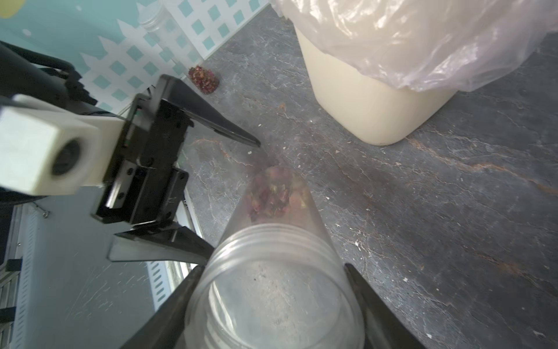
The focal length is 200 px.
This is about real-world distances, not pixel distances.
| line length point (384, 194) to point (149, 39) | 66.6 centimetres |
| distance from camera to point (439, 131) | 28.6 centimetres |
| line length point (459, 135) to point (495, 145) | 3.9 centimetres |
| measured depth of point (492, 334) | 20.4 centimetres |
| further back: point (66, 160) or point (384, 194) | Point (384, 194) |
| distance from camera to point (495, 145) | 25.7 centimetres |
| point (459, 135) depth (from camera) | 27.6 centimetres |
| 3D distance between point (66, 160) and point (439, 131) | 39.7 centimetres |
